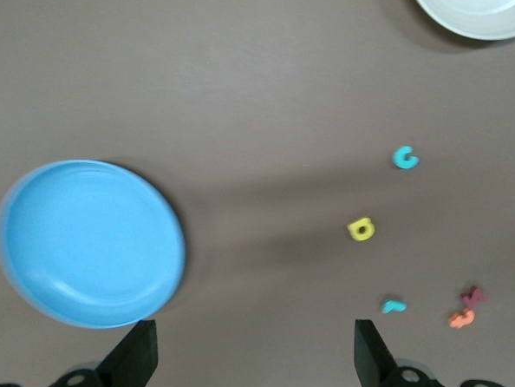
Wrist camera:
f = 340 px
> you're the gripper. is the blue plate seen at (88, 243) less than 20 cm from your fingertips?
No
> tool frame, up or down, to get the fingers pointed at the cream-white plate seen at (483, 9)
Up
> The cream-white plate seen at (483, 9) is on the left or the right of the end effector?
Right
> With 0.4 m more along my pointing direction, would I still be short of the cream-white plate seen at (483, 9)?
No
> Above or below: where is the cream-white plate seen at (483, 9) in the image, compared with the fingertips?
Above
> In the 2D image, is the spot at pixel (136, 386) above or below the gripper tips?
Below
